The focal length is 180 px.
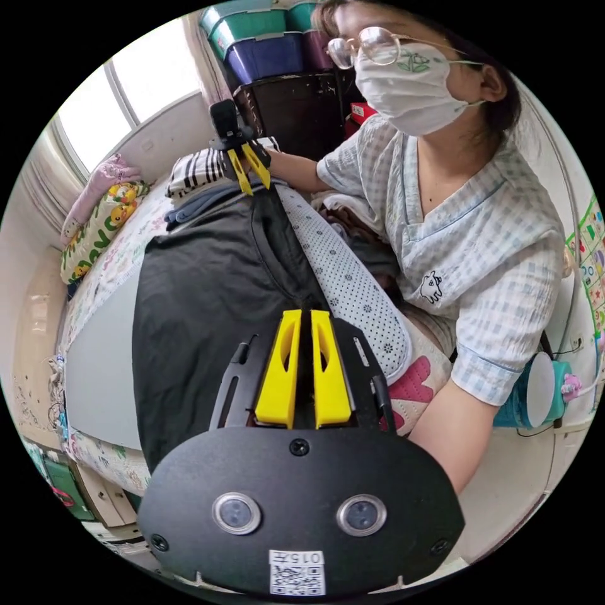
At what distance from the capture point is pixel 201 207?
21.86 inches

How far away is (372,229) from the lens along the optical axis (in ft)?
1.897

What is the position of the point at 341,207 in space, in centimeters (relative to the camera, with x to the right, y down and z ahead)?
(13.1, -35.3, 55.8)

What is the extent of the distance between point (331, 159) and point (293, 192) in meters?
0.176

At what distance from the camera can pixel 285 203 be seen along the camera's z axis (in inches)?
17.84

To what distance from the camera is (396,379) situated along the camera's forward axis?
0.761 feet

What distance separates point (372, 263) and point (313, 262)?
1.140 ft

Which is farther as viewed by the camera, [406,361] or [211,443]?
[406,361]

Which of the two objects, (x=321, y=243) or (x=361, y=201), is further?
(x=361, y=201)

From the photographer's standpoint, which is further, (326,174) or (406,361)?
(326,174)

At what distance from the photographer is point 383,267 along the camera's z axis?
0.594m

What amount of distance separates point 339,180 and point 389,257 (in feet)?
1.090

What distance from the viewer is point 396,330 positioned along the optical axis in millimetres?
260

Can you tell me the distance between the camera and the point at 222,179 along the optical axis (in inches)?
20.87

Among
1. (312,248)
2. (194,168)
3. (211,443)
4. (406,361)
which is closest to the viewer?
(211,443)

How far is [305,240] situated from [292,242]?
2.9 cm

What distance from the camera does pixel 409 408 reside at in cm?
22.5

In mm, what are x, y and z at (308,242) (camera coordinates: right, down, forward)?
(8, -143, 370)

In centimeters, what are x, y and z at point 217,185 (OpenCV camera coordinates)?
(-33.3, -46.9, 53.4)

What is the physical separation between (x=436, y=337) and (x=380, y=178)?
50.4 centimetres

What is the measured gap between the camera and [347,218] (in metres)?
0.575

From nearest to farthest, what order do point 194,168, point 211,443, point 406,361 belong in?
point 211,443 < point 406,361 < point 194,168

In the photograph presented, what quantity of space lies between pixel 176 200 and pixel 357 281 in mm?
747
